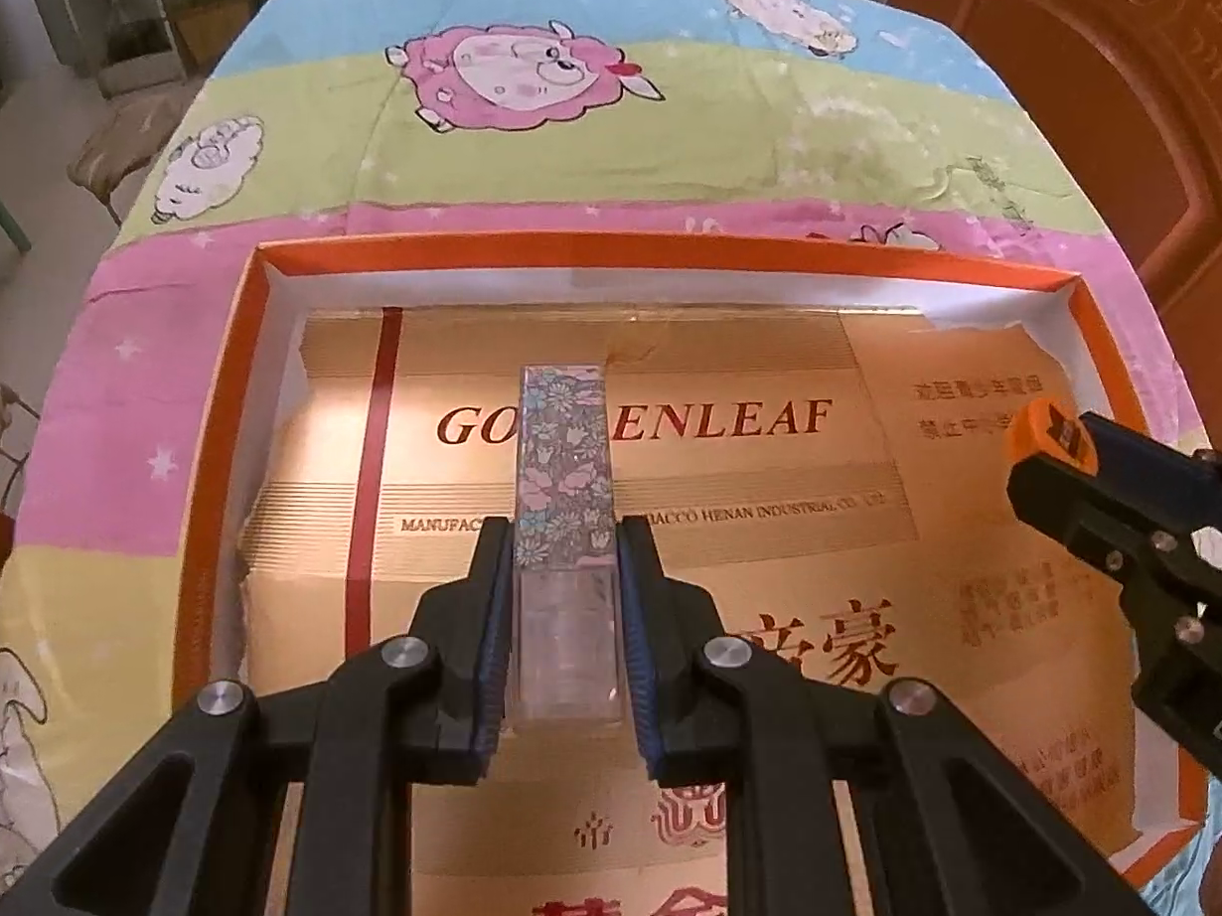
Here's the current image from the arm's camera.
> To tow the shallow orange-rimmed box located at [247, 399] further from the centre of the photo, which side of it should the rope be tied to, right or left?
left
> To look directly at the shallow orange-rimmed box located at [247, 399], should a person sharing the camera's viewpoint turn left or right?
left
